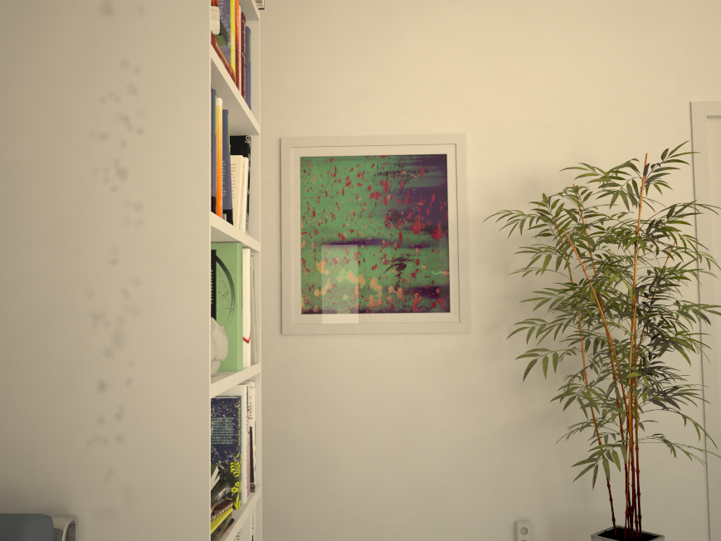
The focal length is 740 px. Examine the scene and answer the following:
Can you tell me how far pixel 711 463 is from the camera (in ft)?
10.4

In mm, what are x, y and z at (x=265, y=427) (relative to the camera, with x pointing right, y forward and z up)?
(-417, 3210, -686)

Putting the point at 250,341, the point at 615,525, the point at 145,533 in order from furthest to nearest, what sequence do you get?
1. the point at 615,525
2. the point at 250,341
3. the point at 145,533

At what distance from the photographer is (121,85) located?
152cm

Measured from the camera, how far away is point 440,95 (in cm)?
328

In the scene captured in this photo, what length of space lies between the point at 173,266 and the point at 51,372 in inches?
13.0

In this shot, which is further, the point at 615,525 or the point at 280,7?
the point at 280,7

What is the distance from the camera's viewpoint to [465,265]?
10.6 feet

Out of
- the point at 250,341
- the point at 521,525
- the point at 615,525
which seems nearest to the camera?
the point at 250,341

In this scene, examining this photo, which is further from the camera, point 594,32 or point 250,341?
point 594,32

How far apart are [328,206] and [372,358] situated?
699mm

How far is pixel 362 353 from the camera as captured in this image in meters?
3.22

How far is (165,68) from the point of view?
152cm

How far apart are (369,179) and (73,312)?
1929 millimetres

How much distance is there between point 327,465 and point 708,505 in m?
1.63

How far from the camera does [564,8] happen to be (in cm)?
330

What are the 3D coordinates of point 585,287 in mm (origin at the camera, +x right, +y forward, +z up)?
(838, 2762, -63)

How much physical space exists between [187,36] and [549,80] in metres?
2.15

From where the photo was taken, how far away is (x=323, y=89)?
3.29 m

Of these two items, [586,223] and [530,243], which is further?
[530,243]

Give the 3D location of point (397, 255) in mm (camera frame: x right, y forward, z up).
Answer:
(160, 3233, 64)

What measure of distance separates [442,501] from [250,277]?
1.65 meters

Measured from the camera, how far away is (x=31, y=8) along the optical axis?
154cm
